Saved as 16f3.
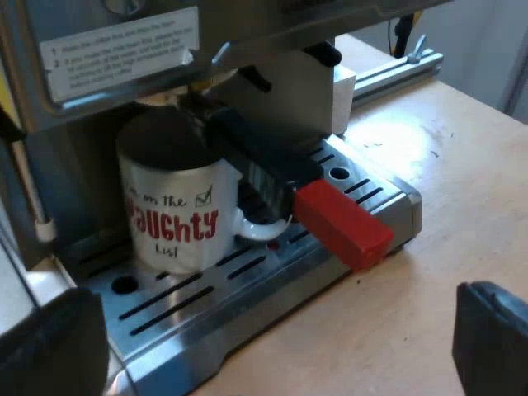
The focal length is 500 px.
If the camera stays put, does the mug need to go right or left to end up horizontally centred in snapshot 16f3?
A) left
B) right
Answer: B)
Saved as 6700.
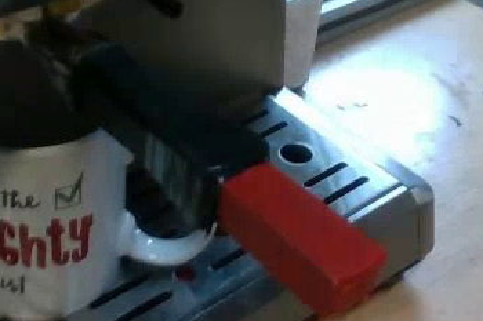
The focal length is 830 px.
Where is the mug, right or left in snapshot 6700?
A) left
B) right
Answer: A)
